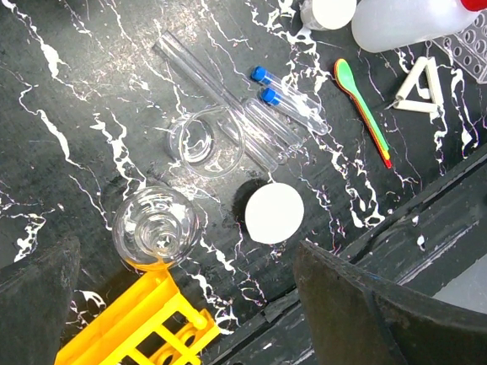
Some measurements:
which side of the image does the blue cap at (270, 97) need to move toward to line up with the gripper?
Left

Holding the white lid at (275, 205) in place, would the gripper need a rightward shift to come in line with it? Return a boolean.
True

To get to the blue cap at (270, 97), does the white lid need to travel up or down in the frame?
Up

